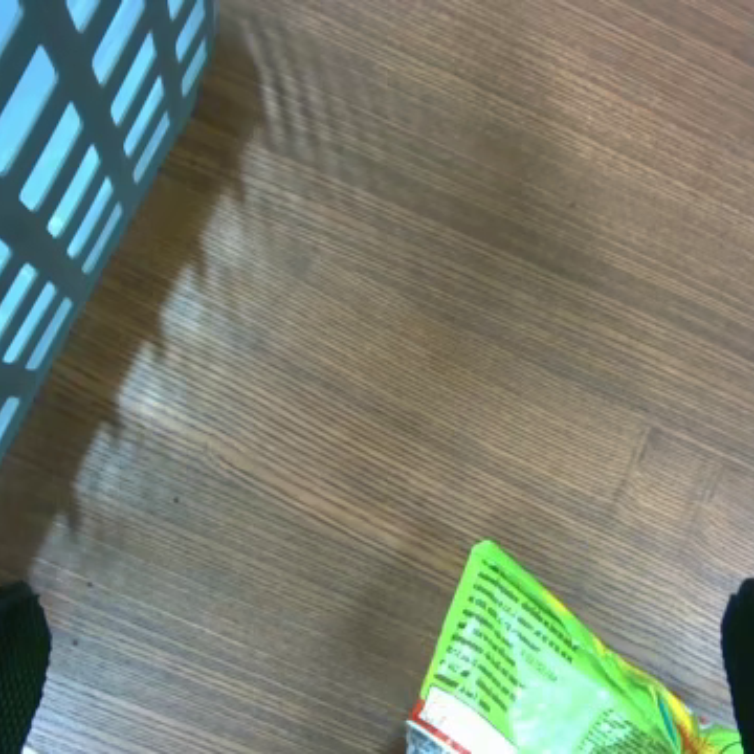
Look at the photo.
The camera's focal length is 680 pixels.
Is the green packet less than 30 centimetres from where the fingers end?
Yes

